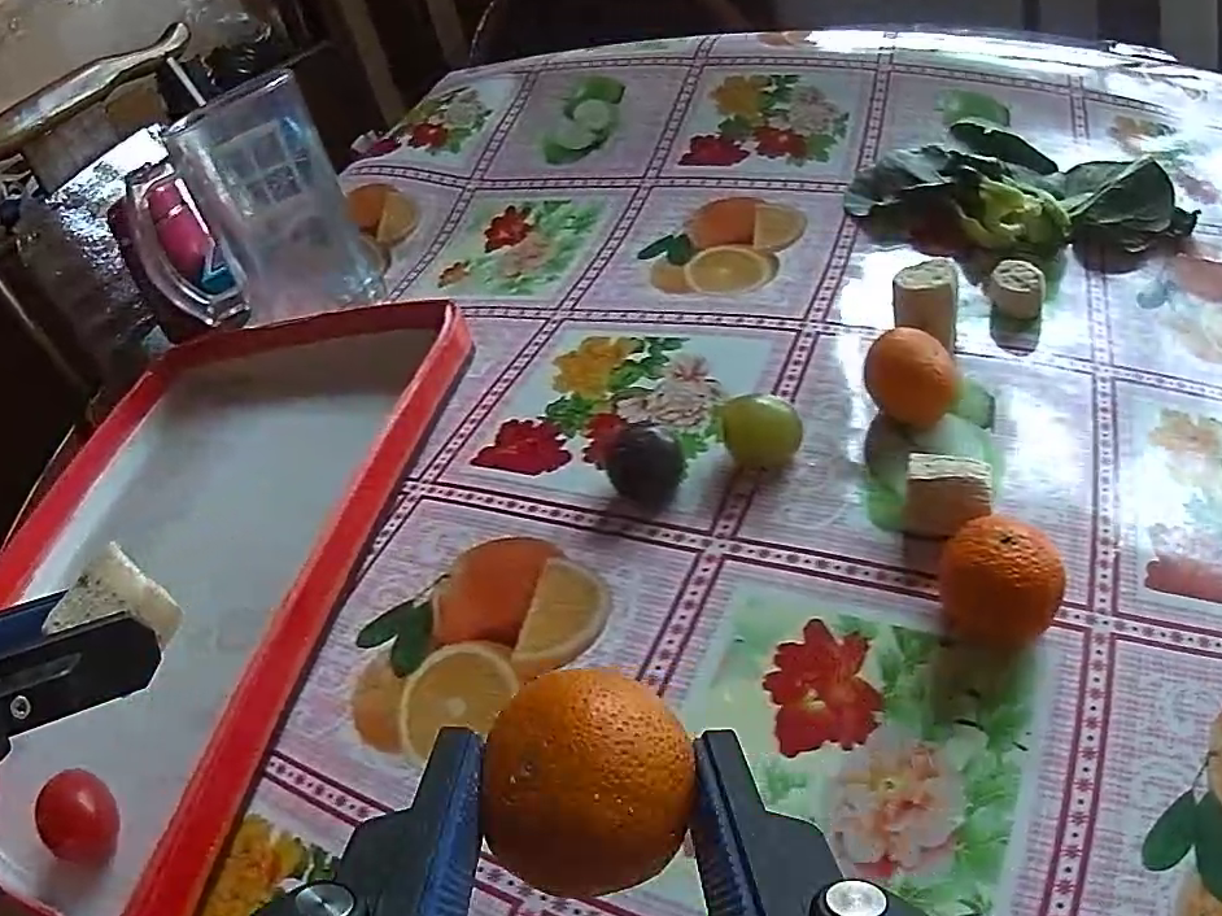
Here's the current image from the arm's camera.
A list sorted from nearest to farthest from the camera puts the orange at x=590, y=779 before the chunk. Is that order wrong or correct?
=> correct
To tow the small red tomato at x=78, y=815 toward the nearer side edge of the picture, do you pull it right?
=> no
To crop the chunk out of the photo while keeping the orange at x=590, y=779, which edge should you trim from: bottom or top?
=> top
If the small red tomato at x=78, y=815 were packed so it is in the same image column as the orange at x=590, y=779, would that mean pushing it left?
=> no
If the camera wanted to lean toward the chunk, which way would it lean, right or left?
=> left
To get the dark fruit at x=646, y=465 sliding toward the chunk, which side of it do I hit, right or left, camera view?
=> right
